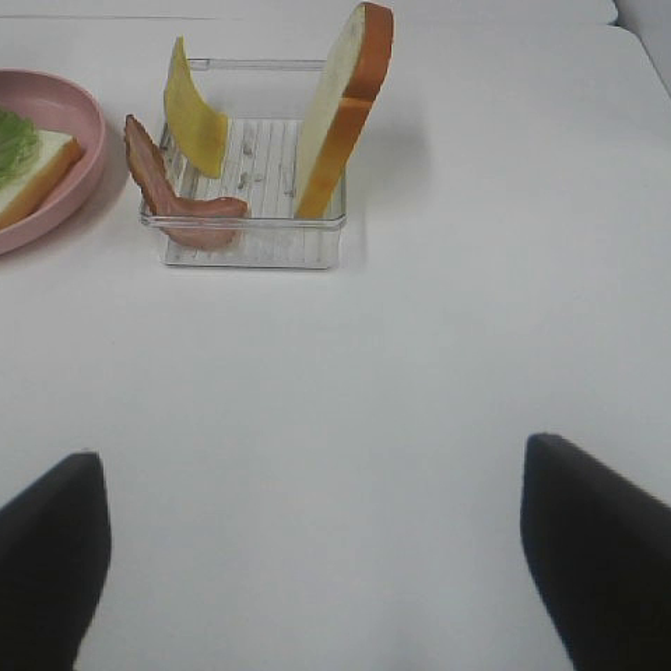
how far forward along the tool axis is the slice at column 355, row 69 relative to the finger tips
[millimetres] Digits only. 342
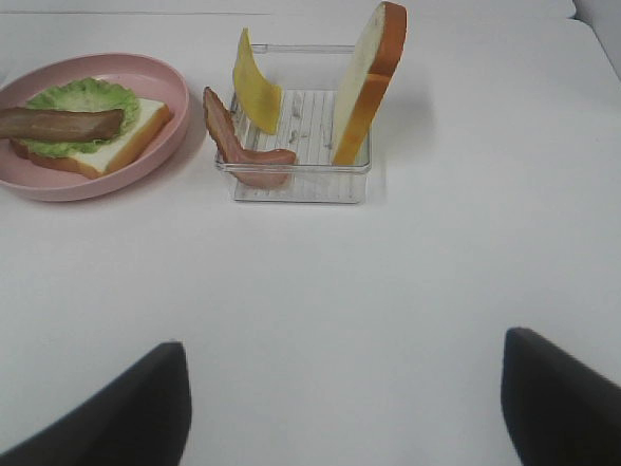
how far forward along the tool axis is the slice at column 378, row 48 relative to the finger tips
[millimetres] Digits only. 343
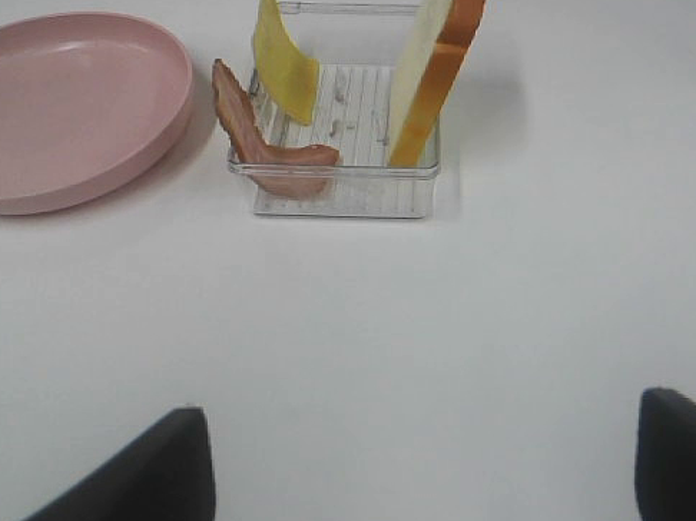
how far forward along the tool axis is the slice at column 450, row 12 relative to the finger tips
[millimetres] Digits only. 343
